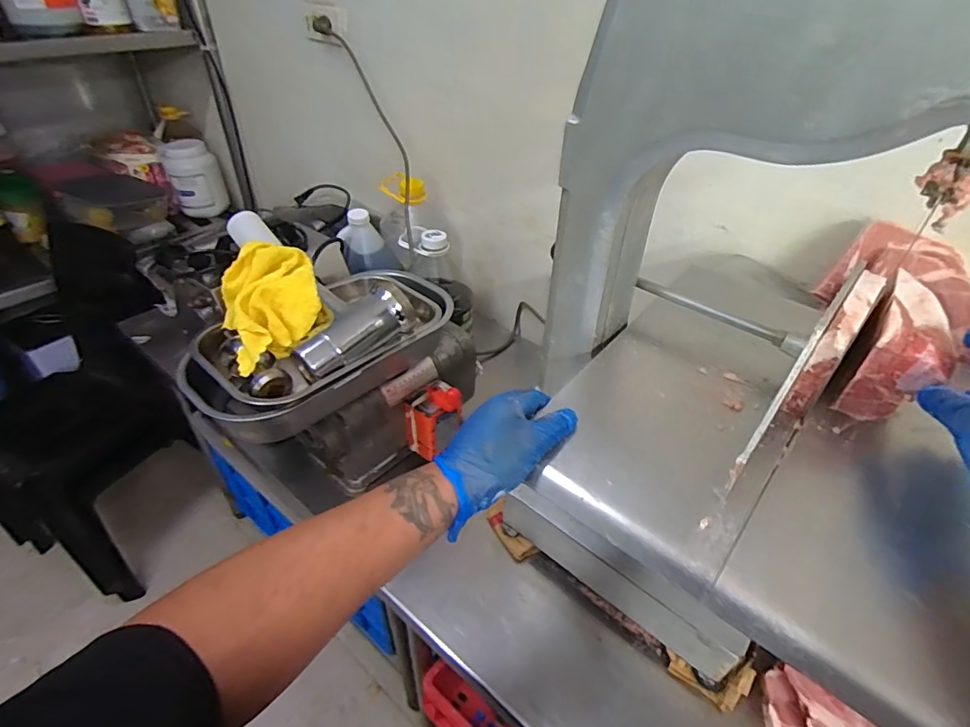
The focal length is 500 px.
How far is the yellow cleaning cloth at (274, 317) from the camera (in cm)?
65.0
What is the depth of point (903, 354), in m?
0.42
